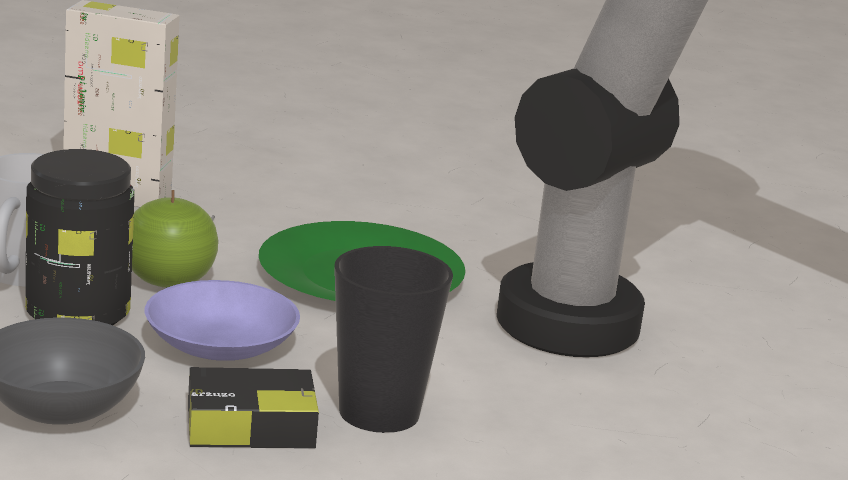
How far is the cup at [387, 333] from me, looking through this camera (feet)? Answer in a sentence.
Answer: The distance from the camera to the cup at [387, 333] is 3.7 feet.
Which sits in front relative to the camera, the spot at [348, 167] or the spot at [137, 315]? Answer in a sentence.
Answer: Of the spot at [348, 167] and the spot at [137, 315], the one in front from the camera's view is the spot at [137, 315].
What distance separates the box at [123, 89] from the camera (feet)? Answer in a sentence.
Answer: Seen from the camera, the box at [123, 89] lies at a depth of 4.8 feet.
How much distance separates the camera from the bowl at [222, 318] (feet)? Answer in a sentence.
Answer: Along the camera's viewing axis, the bowl at [222, 318] is 4.3 feet out.
